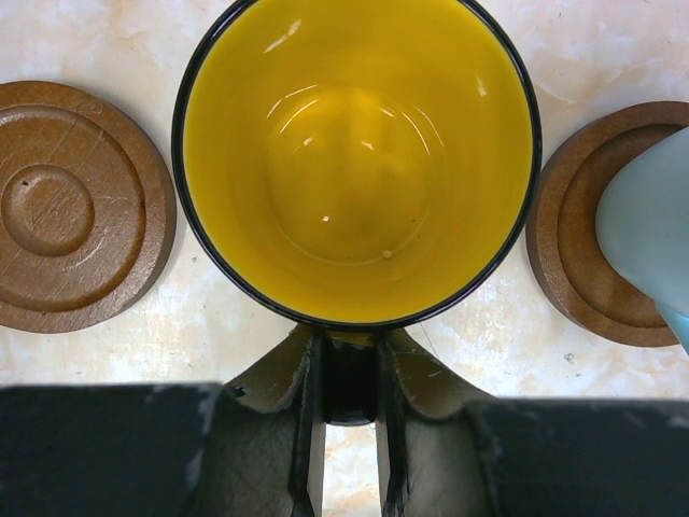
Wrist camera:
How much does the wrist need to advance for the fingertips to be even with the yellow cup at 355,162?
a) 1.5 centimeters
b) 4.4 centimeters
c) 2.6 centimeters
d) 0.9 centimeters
b)

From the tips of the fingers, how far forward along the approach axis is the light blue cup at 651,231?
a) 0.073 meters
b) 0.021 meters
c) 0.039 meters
b)

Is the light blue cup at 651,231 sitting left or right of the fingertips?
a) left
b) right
b)

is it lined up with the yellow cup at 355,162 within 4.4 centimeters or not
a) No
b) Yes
b)

